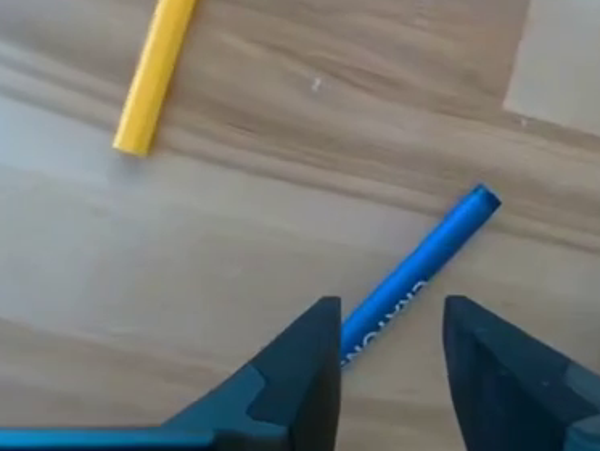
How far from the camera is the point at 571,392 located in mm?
63

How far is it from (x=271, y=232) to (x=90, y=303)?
0.150 feet

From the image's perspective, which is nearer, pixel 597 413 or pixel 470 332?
pixel 597 413

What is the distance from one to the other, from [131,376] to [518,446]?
94 mm

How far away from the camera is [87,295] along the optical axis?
128 mm

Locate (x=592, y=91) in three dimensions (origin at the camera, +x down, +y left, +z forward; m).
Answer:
(-0.035, -0.076, 0.127)

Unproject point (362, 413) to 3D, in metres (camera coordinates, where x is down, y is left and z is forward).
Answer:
(0.048, -0.016, 0.131)

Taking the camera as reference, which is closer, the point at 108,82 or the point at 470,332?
the point at 470,332

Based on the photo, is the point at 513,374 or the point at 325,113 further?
the point at 325,113

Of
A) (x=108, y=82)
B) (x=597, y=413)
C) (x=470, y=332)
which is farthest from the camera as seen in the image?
(x=108, y=82)

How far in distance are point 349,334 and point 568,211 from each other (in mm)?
65

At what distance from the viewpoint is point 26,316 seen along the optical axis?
0.422ft

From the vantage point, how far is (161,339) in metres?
0.13

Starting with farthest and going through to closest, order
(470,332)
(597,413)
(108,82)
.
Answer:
(108,82) > (470,332) > (597,413)

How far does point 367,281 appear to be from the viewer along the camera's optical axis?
0.424 feet

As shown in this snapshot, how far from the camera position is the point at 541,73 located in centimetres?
12.7

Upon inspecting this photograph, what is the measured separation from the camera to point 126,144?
12.2 cm

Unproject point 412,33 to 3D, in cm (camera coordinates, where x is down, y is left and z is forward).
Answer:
(-4.7, -2.8, 12.6)

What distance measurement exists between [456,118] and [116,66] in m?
0.08

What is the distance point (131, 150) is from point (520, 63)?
0.10 metres

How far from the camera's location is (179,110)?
12.6 centimetres

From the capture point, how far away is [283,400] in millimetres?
64

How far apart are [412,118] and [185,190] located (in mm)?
58
